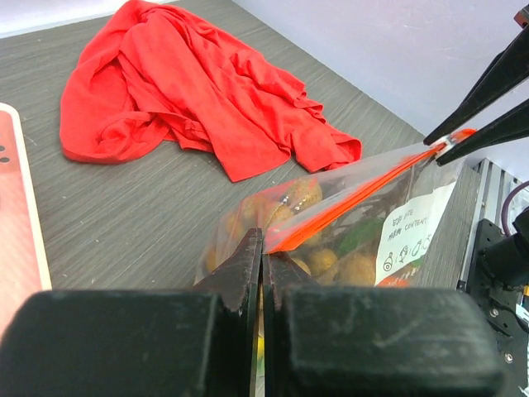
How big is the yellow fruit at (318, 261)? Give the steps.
Real size ~ 1.8 cm
Endpoints: (310, 267), (333, 252)
Size in the image = sqrt((333 - 310)**2 + (267 - 252)**2) = 27 px
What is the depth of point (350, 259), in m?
0.204
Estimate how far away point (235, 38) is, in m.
0.596
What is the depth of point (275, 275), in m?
0.091
